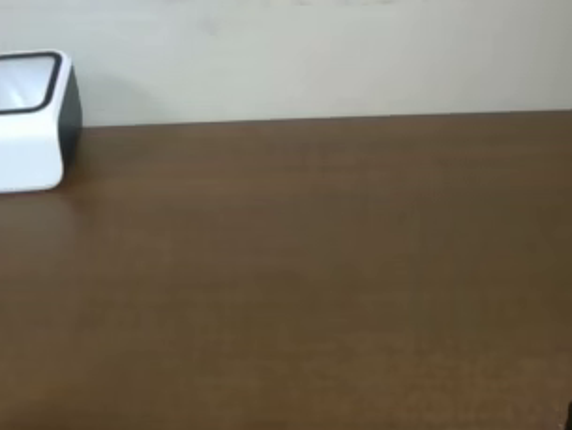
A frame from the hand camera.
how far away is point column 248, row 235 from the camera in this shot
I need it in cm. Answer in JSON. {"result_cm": 44.5}
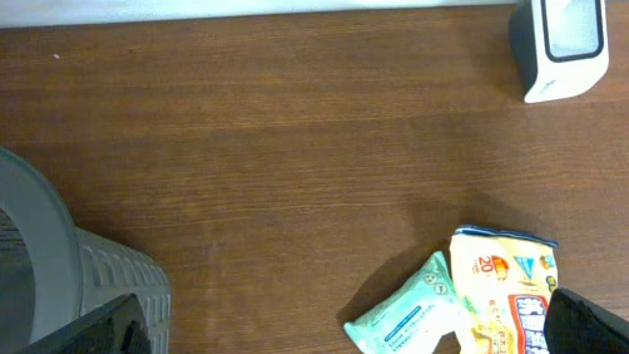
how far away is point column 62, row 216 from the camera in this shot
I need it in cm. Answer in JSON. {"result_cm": 20.2}
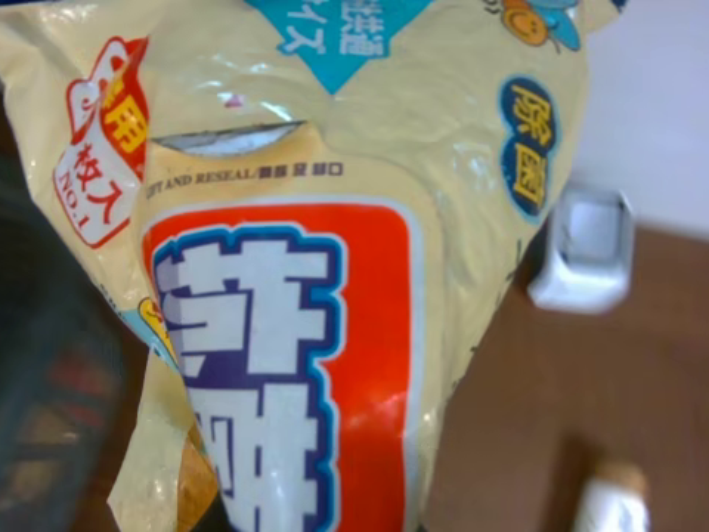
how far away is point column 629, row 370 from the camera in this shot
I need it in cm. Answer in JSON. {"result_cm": 57.6}
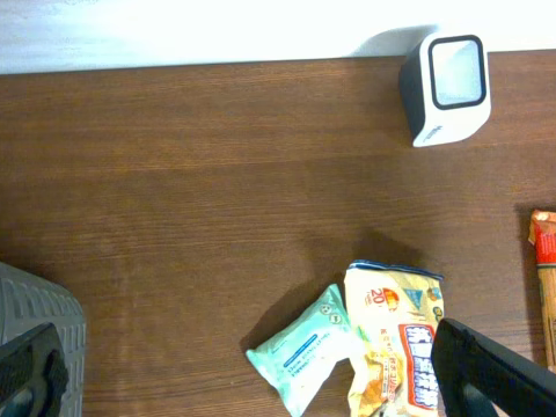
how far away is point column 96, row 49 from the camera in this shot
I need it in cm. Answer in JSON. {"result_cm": 45.5}
